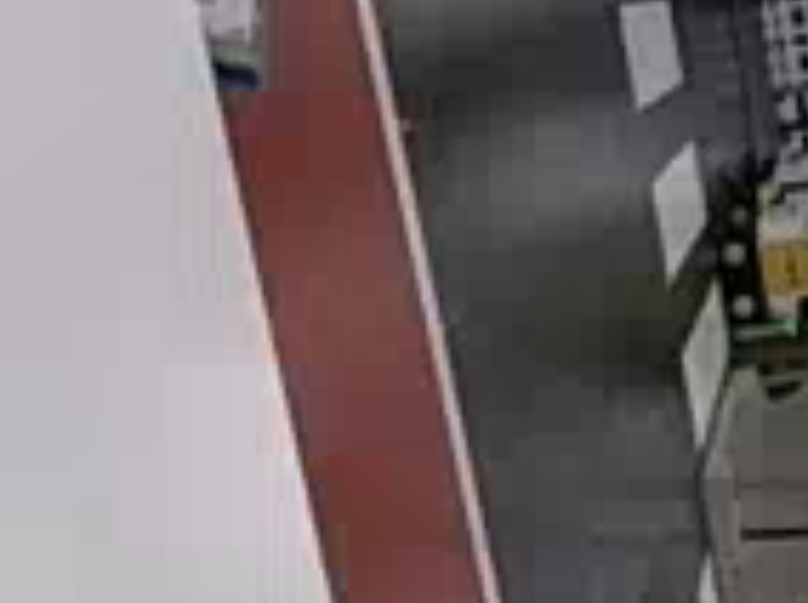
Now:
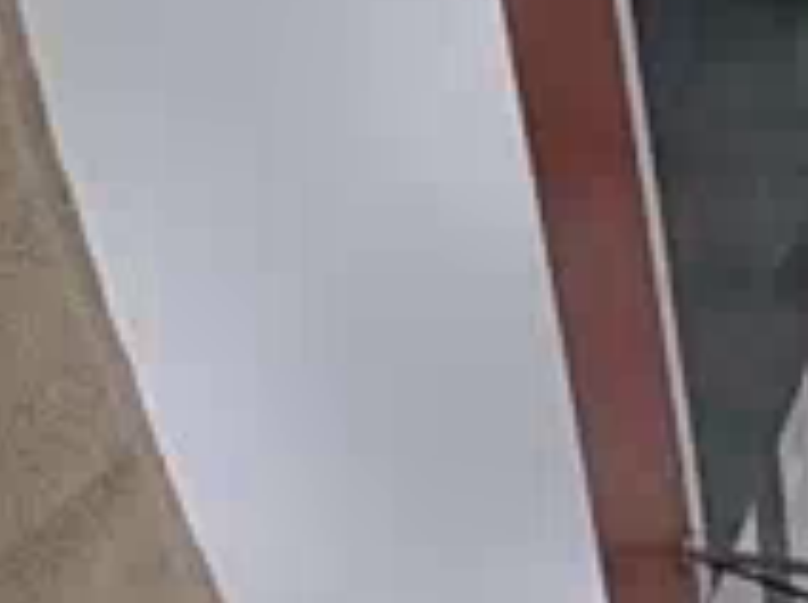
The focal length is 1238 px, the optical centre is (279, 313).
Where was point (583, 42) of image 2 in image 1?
[420, 463]
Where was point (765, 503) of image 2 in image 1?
out of view
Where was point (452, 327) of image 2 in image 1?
out of view
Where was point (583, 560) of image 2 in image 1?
out of view
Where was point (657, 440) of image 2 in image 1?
out of view
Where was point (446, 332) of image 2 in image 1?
out of view
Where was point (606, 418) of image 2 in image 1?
out of view
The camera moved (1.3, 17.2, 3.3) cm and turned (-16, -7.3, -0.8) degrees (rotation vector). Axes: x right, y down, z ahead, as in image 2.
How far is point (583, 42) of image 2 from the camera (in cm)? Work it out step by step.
In image 1: (420, 463)
Lens distortion: small
Corrected for the turn = (420, 463) rotated by (16, 7.3, 0.8) degrees = (585, 117)
Parallax in y = 117 - 42 = 75 px
Pixels from centre = 117 - 313 = -196 px
Depth = (focal length × move down - pixels from centre × move ahead) / parallax = (1238 × 17.2 - (-196) × 3.3) / 75 = (21293.6 - (-646.8)) / 75 = 21940.4 / 75 = 292.5 cm
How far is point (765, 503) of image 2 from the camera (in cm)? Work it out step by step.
In image 1: out of view, so can't triangulate
Depth by eye ≈ 427.7 cm
